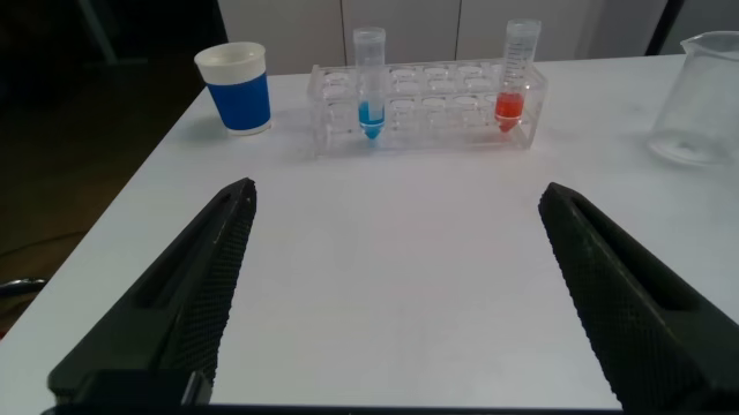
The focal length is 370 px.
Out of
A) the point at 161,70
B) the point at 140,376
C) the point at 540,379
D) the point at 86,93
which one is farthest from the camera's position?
the point at 161,70

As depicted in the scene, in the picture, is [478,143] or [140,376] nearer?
[140,376]

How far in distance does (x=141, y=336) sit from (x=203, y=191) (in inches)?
13.37

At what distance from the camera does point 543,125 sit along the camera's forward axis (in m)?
0.44

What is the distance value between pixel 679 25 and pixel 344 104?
68.73 inches

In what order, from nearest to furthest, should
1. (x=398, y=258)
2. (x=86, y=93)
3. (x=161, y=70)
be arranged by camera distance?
(x=398, y=258) → (x=86, y=93) → (x=161, y=70)

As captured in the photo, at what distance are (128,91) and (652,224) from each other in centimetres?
296.8

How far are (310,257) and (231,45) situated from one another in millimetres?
296

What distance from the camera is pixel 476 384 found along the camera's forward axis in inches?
8.62

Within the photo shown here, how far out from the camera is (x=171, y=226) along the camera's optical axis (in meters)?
0.34

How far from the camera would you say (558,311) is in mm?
253

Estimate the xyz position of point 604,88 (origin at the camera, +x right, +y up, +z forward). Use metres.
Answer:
(0.328, 0.161, 0.503)

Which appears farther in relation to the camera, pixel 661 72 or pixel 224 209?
pixel 661 72

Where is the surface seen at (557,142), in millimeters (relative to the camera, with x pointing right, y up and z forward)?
(216, 71, 412)

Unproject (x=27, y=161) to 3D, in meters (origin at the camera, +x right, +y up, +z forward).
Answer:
(-1.745, 0.230, 1.920)

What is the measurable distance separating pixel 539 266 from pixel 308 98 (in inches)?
10.22

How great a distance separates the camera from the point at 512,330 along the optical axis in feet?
0.80

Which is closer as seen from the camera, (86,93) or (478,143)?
(478,143)

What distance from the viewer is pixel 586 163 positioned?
38.1cm

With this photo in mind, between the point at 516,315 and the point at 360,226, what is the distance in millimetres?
142

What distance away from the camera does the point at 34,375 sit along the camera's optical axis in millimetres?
240

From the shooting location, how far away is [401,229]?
32.2 cm

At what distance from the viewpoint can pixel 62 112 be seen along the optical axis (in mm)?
2321
